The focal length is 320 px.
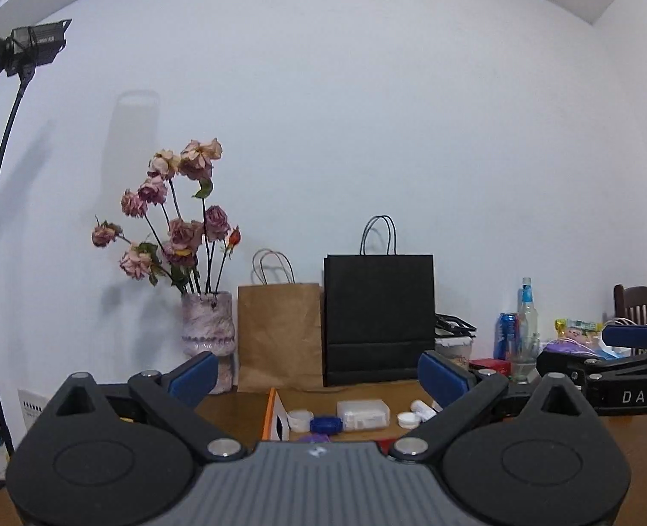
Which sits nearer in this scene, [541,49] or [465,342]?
[465,342]

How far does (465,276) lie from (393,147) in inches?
16.34

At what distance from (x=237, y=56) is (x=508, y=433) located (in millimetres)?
1131

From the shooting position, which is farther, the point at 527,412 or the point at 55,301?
the point at 55,301

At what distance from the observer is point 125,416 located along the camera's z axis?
78 millimetres

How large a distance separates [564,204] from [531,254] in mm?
259

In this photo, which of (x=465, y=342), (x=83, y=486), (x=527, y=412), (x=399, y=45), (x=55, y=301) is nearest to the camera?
(x=83, y=486)

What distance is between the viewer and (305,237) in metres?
0.82

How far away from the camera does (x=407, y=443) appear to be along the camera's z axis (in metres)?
0.06

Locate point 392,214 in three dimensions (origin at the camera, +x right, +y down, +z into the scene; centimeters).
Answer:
(18.3, -13.1, 83.7)

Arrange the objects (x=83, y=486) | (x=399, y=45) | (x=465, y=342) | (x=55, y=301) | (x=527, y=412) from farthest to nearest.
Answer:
(x=399, y=45) > (x=55, y=301) > (x=465, y=342) > (x=527, y=412) > (x=83, y=486)

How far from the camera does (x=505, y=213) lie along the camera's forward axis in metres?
0.85

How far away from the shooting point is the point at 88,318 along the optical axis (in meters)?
0.78

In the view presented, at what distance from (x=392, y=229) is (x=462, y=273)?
23.3 centimetres

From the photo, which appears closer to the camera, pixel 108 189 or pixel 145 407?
pixel 145 407

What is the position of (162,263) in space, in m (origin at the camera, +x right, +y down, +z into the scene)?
(-0.386, -0.002, 0.702)

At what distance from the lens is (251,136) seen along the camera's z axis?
842 millimetres

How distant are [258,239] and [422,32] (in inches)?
37.38

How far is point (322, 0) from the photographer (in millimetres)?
900

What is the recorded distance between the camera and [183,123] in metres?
0.84

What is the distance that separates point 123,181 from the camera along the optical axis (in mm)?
820

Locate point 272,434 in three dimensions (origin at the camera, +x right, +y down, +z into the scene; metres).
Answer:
(-0.067, 0.222, 0.370)

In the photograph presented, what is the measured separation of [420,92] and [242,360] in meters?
0.94
